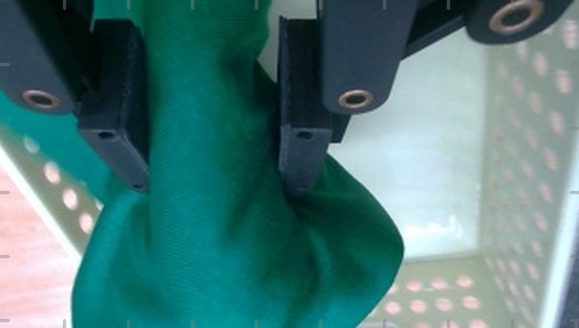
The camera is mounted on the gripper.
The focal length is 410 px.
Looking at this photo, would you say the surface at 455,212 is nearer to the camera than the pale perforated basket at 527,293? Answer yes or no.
No
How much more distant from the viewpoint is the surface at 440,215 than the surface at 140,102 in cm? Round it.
Around 17 centimeters deeper.
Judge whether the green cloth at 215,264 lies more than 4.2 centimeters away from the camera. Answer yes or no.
Yes
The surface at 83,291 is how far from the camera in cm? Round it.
I'd estimate 12 centimeters.
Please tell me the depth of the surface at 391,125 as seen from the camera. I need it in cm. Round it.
The depth is 22 centimeters.
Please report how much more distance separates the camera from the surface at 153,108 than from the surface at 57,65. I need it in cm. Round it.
Estimated 2 centimeters.
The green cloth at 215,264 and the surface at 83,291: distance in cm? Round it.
Roughly 6 centimeters in a straight line.
